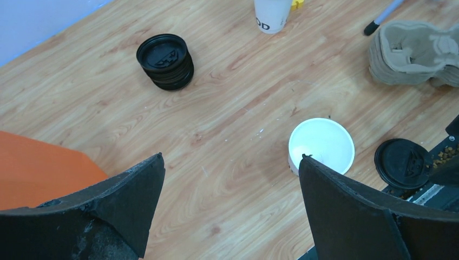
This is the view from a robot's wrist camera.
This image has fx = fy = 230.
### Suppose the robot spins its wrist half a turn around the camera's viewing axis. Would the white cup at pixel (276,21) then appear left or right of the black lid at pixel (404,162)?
right

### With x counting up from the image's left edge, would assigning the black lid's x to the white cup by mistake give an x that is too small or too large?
too large

